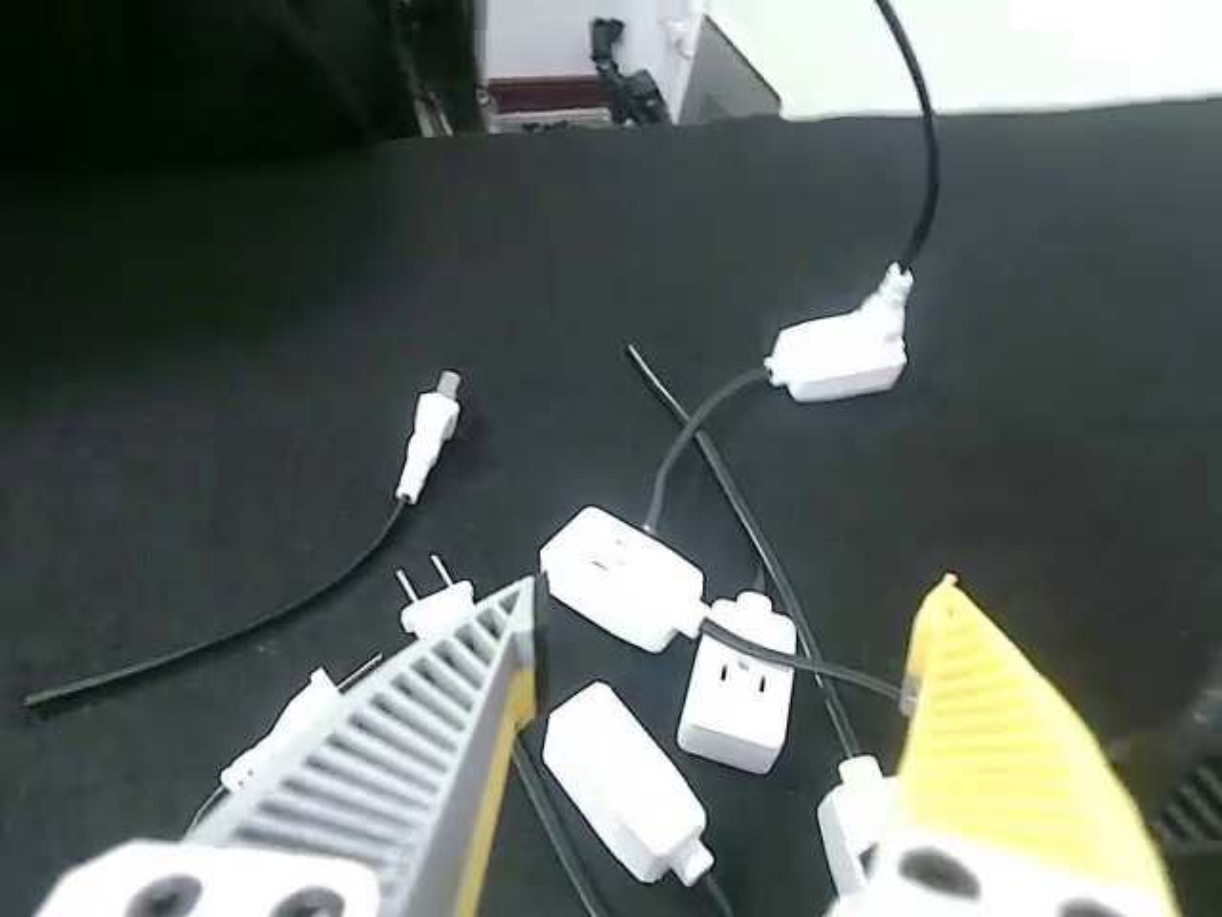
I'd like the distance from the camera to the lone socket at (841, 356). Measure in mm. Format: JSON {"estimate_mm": 352}
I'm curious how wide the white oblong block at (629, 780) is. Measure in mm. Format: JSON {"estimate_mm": 29}
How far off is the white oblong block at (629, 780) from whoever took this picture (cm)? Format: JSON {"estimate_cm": 23.4}
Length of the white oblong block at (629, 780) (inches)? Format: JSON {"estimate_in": 2.2}
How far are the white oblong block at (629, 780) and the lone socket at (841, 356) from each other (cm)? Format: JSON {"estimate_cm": 19.6}
